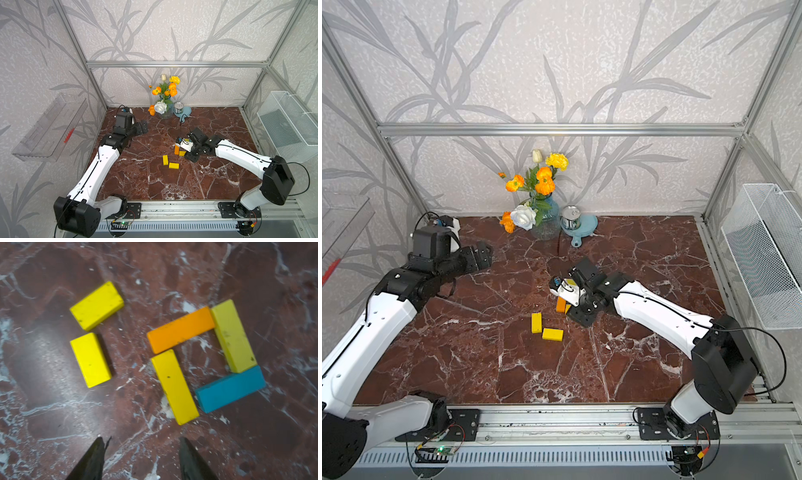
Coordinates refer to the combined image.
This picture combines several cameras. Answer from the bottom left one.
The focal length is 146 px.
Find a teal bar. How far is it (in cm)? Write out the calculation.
Position in the image: (231, 388)
Opposite edges: (198, 402), (262, 374)
Span in the image = sqrt((262 - 198)^2 + (402 - 374)^2) = 70 px
Actual span: about 9.4 cm
Distance from the camera = focal length * actual span / span in the image = 146 * 9.4 / 70 = 19.6 cm
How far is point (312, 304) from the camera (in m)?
0.214
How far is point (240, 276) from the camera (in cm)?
20.8
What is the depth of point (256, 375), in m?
0.196
